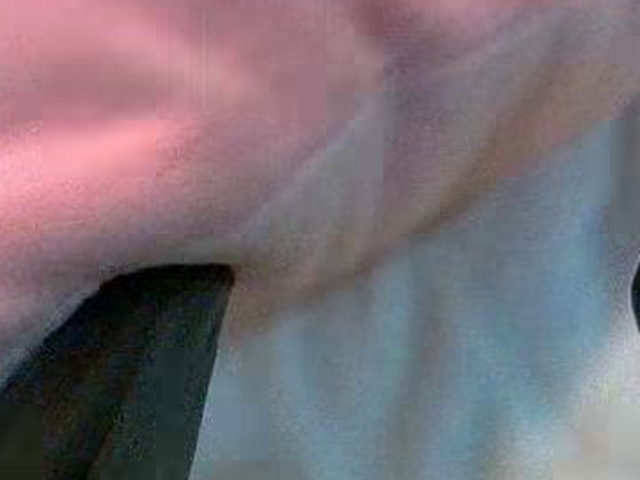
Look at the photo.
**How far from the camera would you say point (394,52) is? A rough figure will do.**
About 9 cm.

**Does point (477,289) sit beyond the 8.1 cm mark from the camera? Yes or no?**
Yes.

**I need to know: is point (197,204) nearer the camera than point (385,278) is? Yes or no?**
Yes.

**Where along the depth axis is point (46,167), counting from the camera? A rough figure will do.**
About 7 cm.

